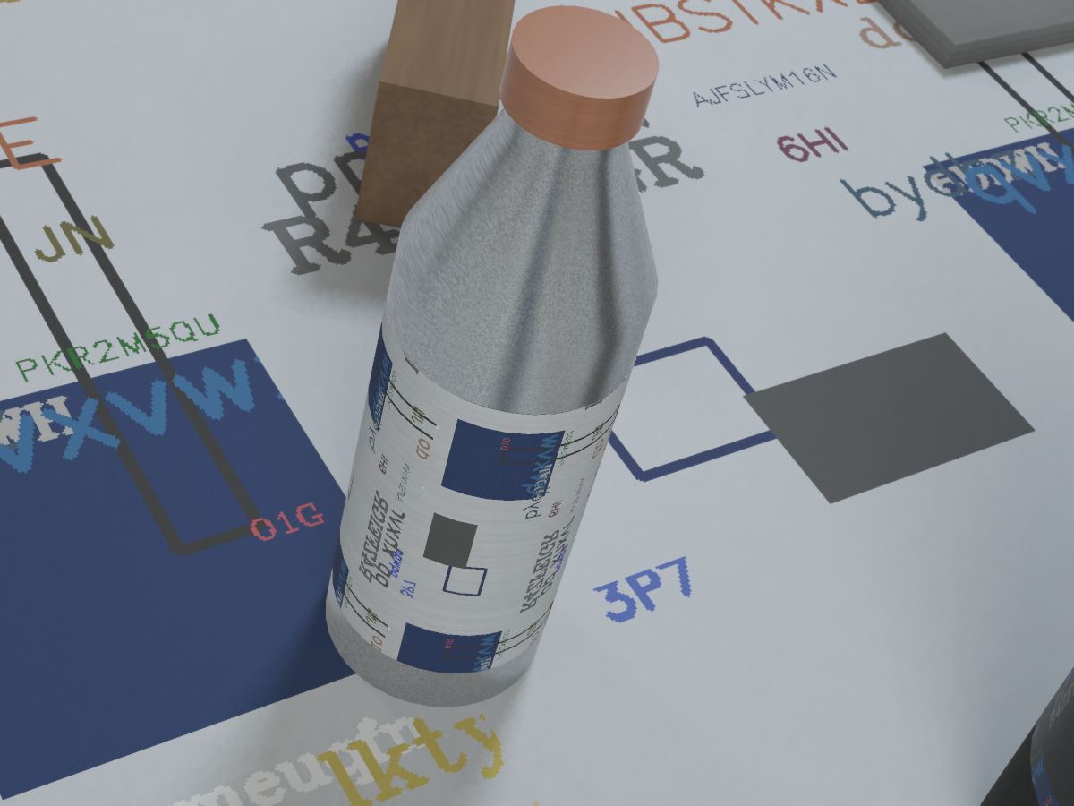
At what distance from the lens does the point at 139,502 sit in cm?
51.6

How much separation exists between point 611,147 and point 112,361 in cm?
22.1

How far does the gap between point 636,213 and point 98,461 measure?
194 mm

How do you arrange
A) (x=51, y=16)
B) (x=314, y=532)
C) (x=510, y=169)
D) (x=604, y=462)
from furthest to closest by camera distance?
1. (x=51, y=16)
2. (x=604, y=462)
3. (x=314, y=532)
4. (x=510, y=169)

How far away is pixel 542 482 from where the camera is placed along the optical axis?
432 mm

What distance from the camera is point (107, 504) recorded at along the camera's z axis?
51.4 cm

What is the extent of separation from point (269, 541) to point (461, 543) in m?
0.09

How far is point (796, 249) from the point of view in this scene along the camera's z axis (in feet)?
2.13

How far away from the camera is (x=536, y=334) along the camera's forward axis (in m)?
0.40

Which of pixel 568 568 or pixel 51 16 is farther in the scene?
pixel 51 16

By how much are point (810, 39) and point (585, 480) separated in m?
0.35

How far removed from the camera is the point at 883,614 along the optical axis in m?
0.54

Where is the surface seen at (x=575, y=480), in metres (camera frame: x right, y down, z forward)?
(0.009, 0.018, 0.440)

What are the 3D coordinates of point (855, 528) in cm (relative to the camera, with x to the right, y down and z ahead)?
(9.4, 3.7, 56.4)

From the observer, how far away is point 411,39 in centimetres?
59.2

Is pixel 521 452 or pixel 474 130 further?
pixel 474 130

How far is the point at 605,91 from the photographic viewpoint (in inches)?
14.60
